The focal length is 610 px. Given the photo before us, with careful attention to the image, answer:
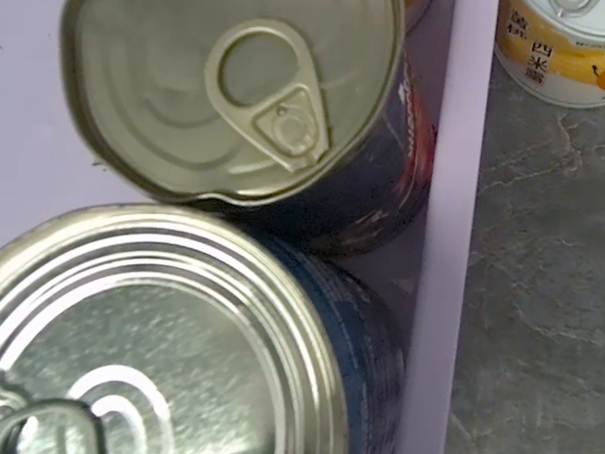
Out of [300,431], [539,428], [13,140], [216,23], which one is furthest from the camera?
[13,140]

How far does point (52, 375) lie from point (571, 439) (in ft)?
0.538

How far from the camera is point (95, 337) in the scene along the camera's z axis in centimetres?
13.3

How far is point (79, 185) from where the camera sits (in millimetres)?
264

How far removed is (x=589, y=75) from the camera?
0.189 metres

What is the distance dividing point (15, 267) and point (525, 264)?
158 millimetres

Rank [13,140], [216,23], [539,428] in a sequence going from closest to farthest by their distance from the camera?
[216,23], [539,428], [13,140]

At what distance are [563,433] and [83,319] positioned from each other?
0.526 feet

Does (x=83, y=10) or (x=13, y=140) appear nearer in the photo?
(x=83, y=10)

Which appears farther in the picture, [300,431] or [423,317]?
[423,317]

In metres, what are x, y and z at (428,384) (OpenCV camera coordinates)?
(0.030, 0.034, 0.142)

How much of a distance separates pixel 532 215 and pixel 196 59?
13.6cm

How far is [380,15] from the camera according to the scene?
0.133m

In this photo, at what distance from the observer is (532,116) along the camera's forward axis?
0.224 m

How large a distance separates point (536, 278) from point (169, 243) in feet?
0.462

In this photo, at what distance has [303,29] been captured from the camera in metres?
0.137

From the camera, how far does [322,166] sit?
0.432ft

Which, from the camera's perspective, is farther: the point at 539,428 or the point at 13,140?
the point at 13,140

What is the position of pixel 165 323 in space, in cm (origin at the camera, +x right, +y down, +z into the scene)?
(-2.4, 1.7, 13.0)

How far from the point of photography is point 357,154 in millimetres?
133

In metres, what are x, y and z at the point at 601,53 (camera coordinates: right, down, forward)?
(0.092, -0.051, 0.172)

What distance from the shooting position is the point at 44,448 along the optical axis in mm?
133

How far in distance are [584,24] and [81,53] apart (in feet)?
0.434
